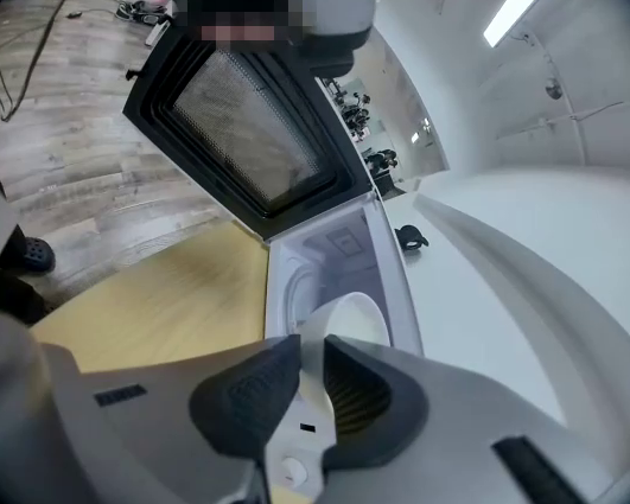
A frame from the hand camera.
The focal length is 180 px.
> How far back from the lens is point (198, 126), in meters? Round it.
0.20 m
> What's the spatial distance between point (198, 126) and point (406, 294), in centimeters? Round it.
36 cm
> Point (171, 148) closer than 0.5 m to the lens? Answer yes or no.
yes
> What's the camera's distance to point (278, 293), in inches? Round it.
12 in
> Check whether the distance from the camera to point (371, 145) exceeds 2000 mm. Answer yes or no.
yes
